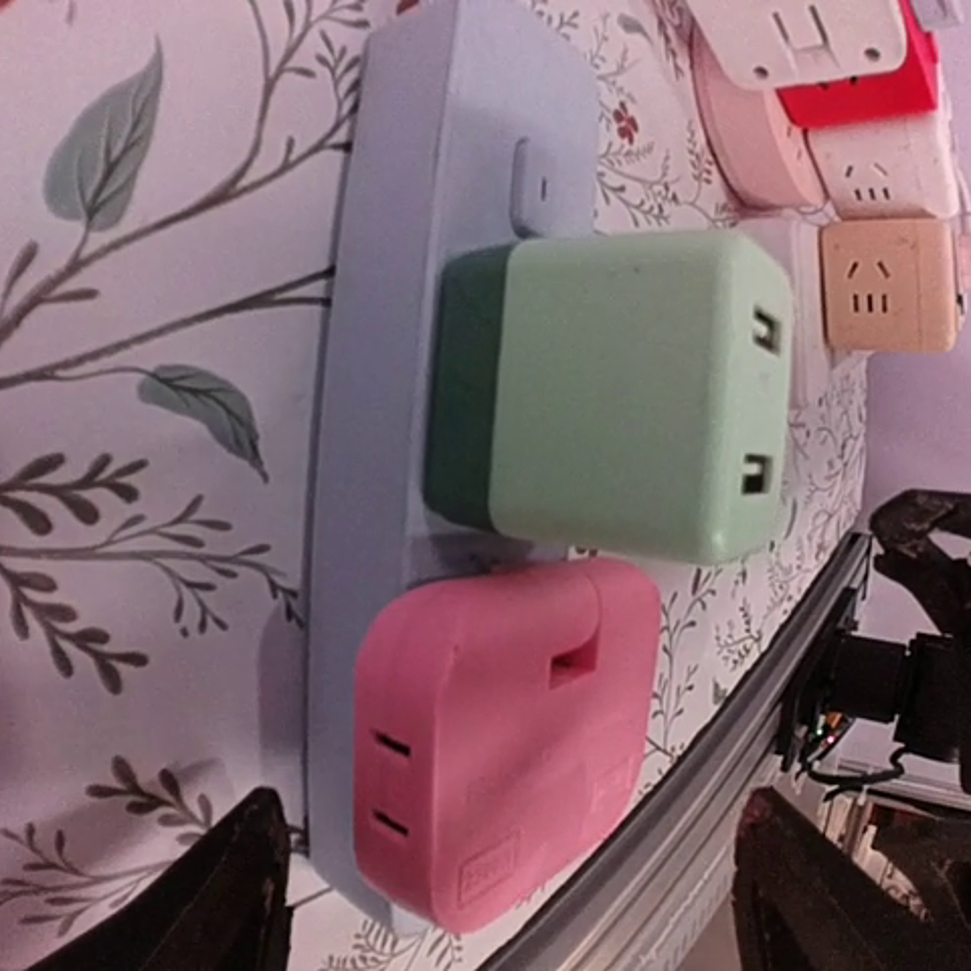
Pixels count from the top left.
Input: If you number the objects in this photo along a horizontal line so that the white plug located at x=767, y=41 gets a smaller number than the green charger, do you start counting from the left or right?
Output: Right.
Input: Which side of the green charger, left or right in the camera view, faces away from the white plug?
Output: Left.
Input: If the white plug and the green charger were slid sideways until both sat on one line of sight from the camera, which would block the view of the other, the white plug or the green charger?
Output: The green charger.
